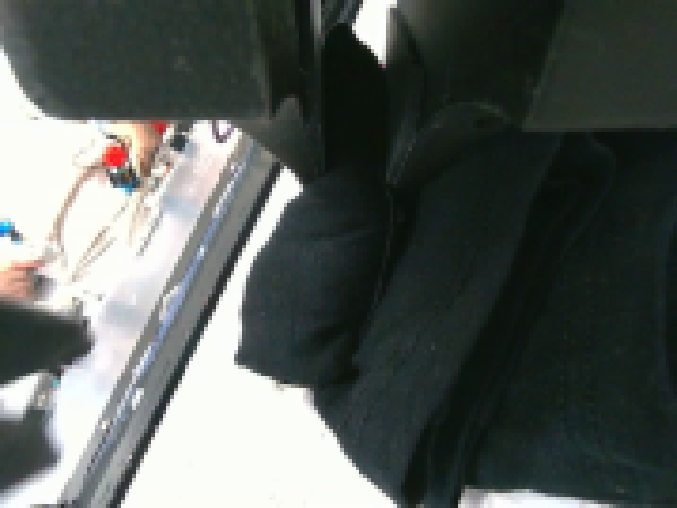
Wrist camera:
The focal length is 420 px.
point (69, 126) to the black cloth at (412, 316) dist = 1.148 m
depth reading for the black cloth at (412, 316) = 0.094 m
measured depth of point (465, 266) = 0.088 m
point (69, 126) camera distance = 0.984 m
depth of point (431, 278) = 0.094 m
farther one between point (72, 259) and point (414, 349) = point (72, 259)
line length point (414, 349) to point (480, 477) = 0.027 m
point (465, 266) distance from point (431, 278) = 0.009 m
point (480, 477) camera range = 0.081 m
